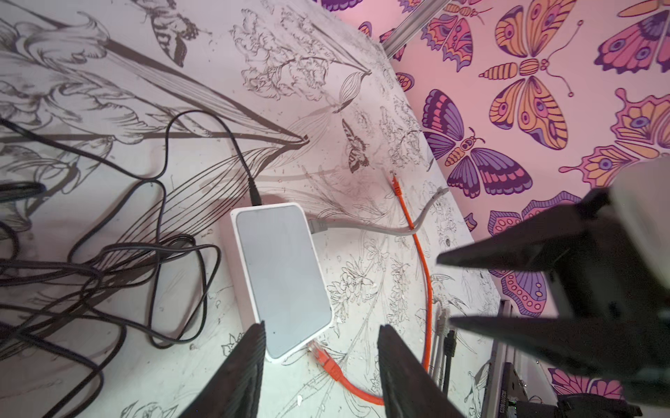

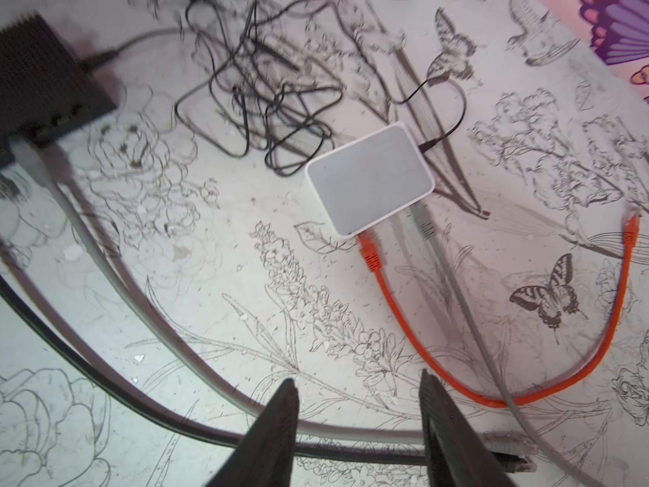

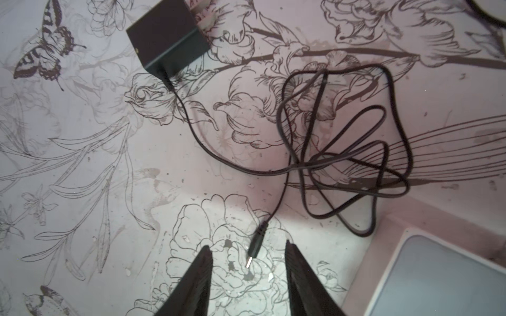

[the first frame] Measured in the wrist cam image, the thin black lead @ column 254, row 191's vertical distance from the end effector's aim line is 0.7 centimetres up.
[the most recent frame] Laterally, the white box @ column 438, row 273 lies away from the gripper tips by 10.9 centimetres to the right.
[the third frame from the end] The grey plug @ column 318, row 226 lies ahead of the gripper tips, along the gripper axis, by 14.2 centimetres.
